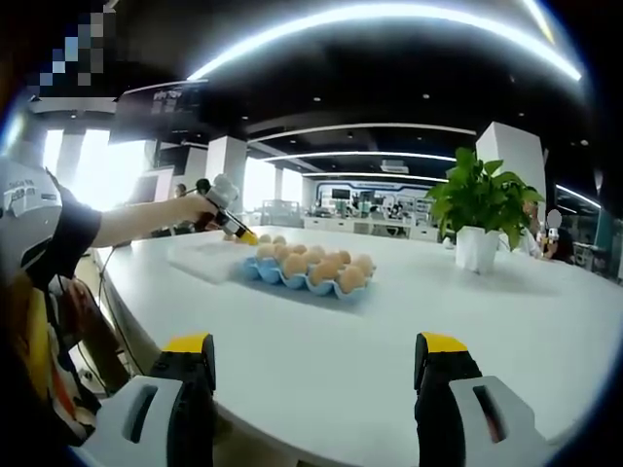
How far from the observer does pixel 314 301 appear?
303 millimetres

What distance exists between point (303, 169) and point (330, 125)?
195.7 cm

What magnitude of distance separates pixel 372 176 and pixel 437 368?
589.8 centimetres

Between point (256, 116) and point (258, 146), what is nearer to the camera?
point (256, 116)

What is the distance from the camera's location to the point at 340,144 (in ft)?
15.608

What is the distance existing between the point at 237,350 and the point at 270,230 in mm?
1085

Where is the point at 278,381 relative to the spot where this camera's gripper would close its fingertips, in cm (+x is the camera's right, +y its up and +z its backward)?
(-4.3, -6.3, -0.9)

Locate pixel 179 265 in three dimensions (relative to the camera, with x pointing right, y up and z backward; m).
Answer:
(-0.330, -0.063, -0.406)

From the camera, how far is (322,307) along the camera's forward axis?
0.922 feet

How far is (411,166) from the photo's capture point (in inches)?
205.22

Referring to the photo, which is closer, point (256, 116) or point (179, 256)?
point (179, 256)

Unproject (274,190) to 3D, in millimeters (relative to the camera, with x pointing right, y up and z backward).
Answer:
(-1225, 1363, -5527)

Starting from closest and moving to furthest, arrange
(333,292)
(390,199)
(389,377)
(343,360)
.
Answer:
(389,377), (343,360), (333,292), (390,199)

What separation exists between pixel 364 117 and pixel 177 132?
3.423 metres

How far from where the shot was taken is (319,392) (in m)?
0.128

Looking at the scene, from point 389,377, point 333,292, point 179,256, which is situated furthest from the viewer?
point 179,256

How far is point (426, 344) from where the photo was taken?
0.082 metres

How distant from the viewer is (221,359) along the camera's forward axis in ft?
0.498

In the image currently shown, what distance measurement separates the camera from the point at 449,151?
3.920 meters

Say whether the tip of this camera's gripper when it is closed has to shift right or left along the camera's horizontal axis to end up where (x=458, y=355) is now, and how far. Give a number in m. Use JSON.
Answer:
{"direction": "right", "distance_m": 0.054}

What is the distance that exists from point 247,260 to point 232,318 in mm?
174

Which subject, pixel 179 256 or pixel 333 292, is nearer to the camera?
pixel 333 292

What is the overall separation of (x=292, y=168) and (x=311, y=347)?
576.2 centimetres

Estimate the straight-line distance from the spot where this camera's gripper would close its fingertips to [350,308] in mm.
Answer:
164

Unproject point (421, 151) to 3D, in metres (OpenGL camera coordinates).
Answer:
(2.627, 2.216, -4.355)

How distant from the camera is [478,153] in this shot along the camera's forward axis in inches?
110.42

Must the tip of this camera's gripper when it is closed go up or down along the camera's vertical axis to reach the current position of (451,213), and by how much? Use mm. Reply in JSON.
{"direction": "up", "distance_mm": 126}
